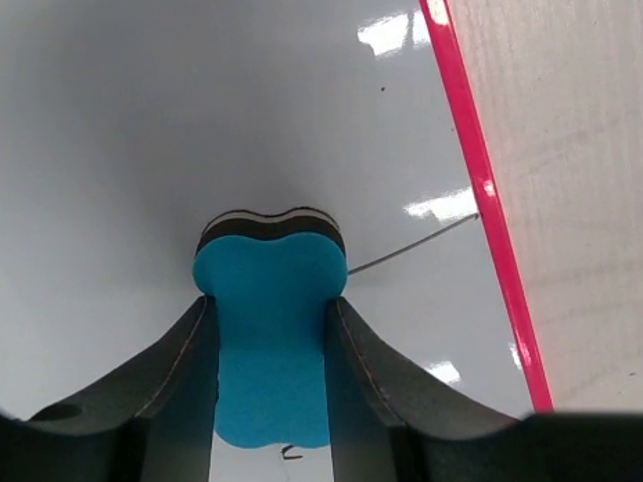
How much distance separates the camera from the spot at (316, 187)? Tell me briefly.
15.5 centimetres.
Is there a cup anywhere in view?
No, there isn't.
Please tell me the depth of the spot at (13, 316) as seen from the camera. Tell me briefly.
That's 17.2 centimetres.
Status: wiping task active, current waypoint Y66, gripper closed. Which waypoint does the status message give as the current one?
Y66
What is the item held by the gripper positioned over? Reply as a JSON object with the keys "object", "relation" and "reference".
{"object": "eraser", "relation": "on", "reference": "whiteboard"}
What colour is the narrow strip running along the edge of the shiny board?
Pinkish red
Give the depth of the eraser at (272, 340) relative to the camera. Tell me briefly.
The camera is 15.1 centimetres from the eraser at (272, 340).
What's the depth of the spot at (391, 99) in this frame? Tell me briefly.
About 14.6 centimetres.
